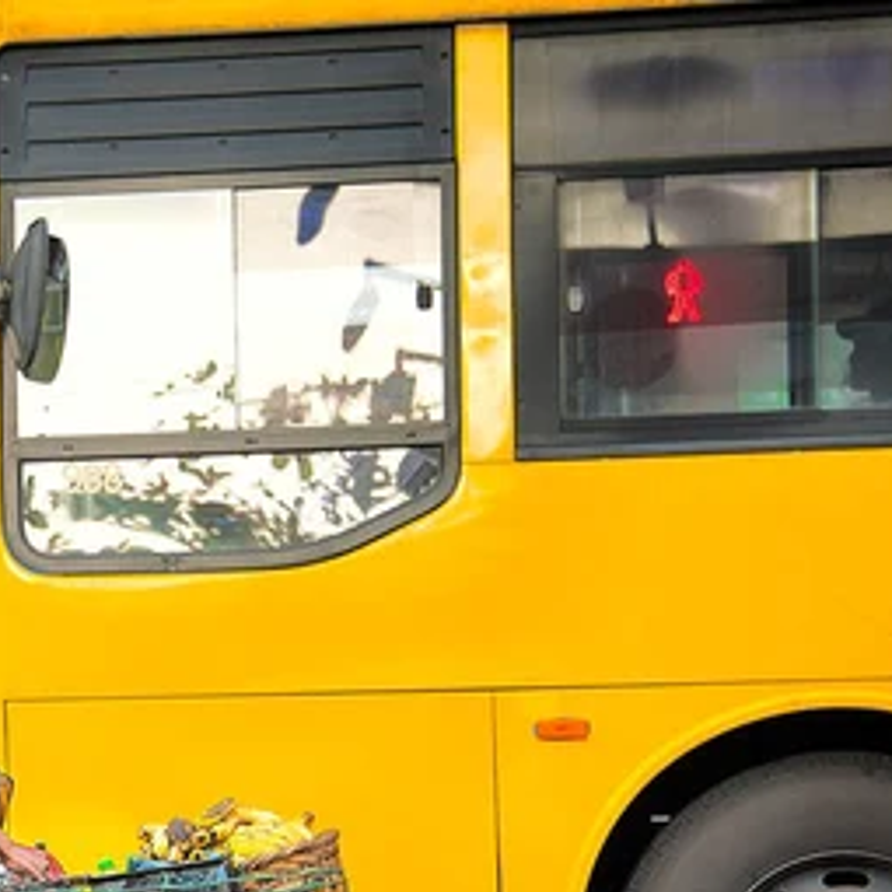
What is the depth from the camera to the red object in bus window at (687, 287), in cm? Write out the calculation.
Edges: (683, 257), (683, 325)
Real size parallel to the image plane ≈ 16.6 cm
Size in pixels = 325 - 257 = 68 px
Focal length ≈ 3690 px
Depth = focal length · real size / size in pixels = 3690 · 16.6 / 68 = 900.8 cm
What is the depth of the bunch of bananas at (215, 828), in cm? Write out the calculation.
Edges: (141, 828), (316, 836)
Real size parallel to the image plane ≈ 38.9 cm
Size in pixels = √((316 - 141)² + (836 - 828)²) = 175 px
Depth = focal length · real size / size in pixels = 3690 · 38.9 / 175 = 820.2 cm
